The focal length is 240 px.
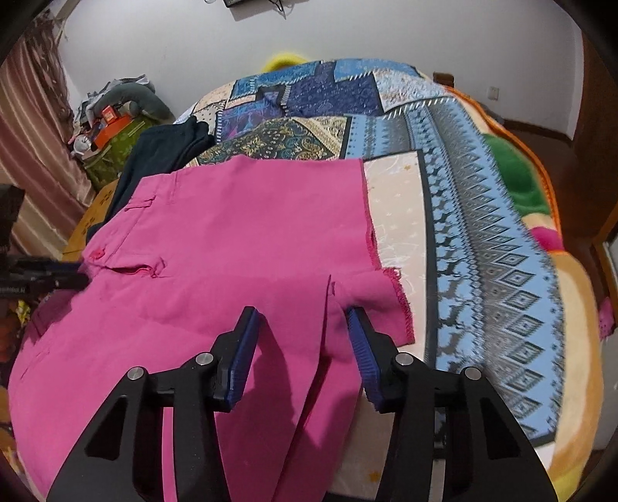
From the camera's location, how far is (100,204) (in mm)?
642

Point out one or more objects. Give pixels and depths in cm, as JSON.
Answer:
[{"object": "cluttered green basket", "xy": [112, 155], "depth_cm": 107.3}, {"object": "dark folded garment", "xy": [166, 151], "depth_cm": 38.0}, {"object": "patchwork bed cover", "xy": [483, 232], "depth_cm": 13.9}]

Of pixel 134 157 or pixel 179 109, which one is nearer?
pixel 134 157

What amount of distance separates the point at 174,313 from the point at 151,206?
0.183 meters

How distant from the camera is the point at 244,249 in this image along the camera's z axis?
0.198 meters

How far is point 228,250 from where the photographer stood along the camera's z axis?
0.657 ft

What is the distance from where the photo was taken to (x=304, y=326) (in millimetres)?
117

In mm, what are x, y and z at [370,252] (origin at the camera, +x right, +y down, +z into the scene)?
(50, -2, 170)

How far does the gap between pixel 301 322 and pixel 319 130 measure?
0.278m

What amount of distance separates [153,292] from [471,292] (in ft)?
0.725

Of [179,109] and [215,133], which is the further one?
[179,109]

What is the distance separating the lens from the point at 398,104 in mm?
302

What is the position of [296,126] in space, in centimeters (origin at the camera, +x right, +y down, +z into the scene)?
(-0.8, -18.7, 30.9)

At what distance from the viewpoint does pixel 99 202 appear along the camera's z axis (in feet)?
2.172

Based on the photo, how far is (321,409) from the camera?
0.105 metres

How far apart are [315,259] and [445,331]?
4.05 inches

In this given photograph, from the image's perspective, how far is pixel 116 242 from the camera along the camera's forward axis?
21.5 cm

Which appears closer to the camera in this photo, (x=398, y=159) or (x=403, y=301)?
(x=403, y=301)
